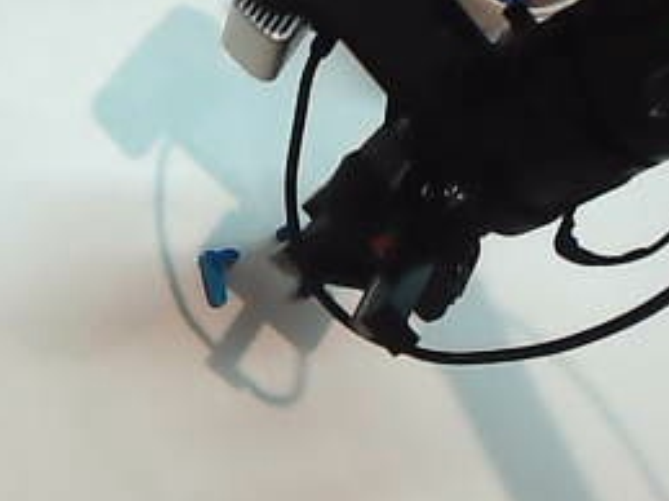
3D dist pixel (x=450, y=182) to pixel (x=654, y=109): 70 mm
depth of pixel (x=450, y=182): 385 mm
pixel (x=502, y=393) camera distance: 528 mm
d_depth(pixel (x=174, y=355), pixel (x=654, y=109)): 111 mm
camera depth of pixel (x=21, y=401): 415 mm
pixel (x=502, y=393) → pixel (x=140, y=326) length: 173 mm
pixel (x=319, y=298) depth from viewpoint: 472 mm
